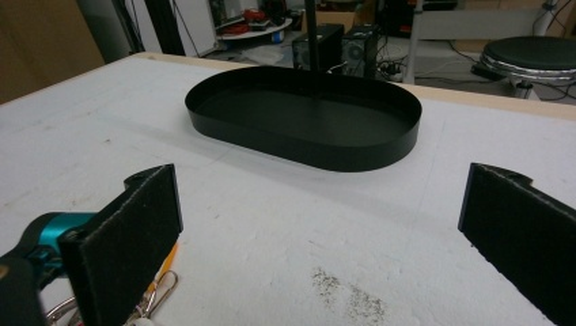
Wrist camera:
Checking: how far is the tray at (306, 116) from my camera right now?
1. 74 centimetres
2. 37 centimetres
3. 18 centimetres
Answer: 2.
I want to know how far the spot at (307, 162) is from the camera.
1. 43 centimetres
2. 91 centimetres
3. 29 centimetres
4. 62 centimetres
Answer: 3.
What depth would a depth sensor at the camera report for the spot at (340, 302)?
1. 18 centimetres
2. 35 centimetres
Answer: 1.
